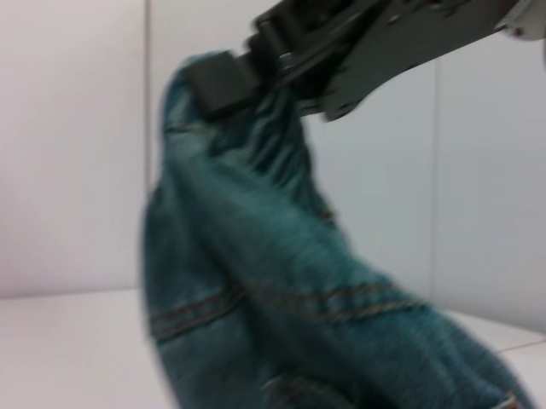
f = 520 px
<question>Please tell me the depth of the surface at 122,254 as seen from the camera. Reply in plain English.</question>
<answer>The camera depth at the surface at 122,254 is 950 mm.</answer>
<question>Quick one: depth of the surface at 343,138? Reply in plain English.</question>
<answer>The surface at 343,138 appears at a camera distance of 1115 mm.</answer>
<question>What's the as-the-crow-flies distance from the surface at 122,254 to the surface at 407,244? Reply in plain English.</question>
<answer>Taking depth into account, the surface at 122,254 and the surface at 407,244 are 532 mm apart.</answer>
